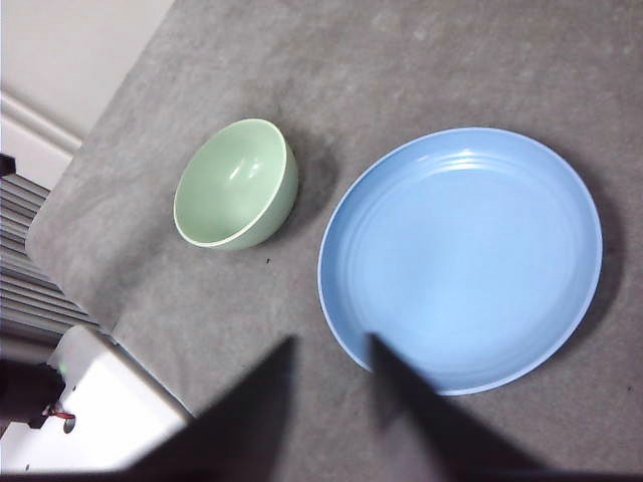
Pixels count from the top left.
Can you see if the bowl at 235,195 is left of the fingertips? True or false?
true
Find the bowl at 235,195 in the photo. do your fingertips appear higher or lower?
lower
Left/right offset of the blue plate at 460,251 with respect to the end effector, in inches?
right 3.8 in
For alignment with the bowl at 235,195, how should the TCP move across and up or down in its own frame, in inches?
left 4.0 in, down 2.4 in
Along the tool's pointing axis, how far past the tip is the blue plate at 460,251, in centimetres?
20.4 cm
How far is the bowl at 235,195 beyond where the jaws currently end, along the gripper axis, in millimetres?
371 mm
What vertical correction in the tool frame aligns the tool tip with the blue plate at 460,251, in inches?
down 2.2 in
